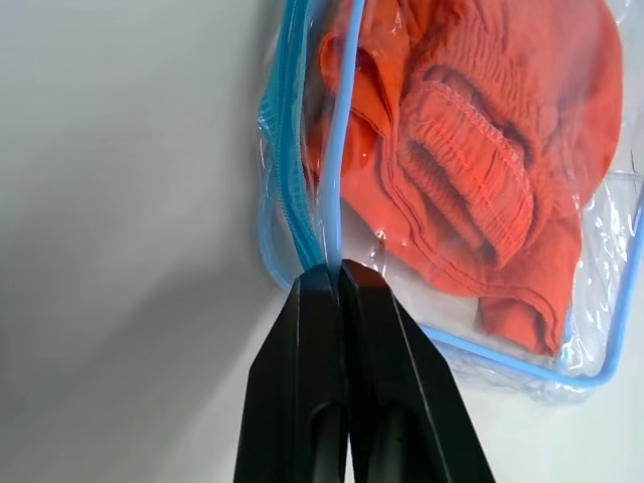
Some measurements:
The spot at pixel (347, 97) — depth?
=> About 0.098 m.
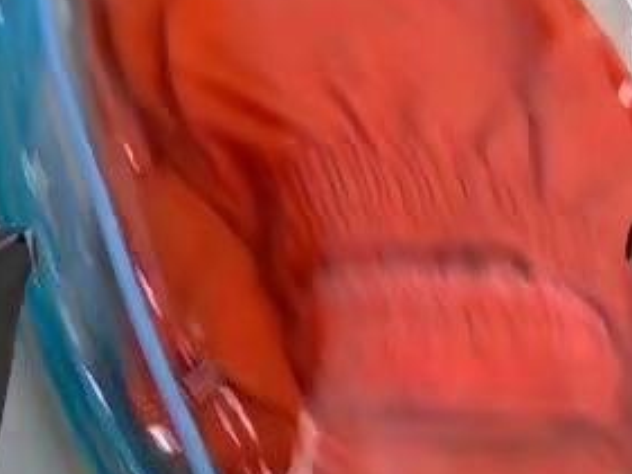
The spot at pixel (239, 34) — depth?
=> About 0.234 m.
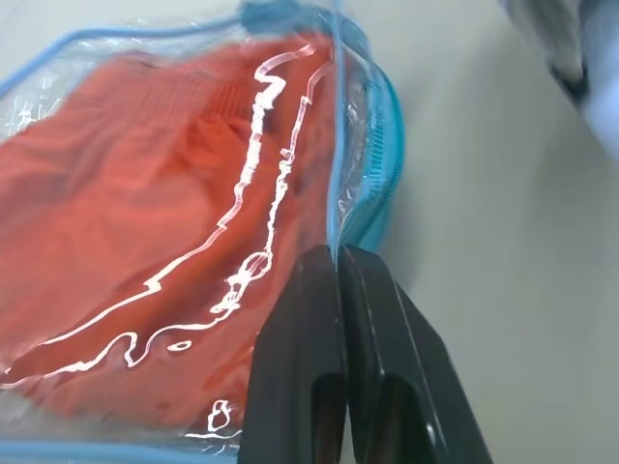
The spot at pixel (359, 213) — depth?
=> About 0.100 m.
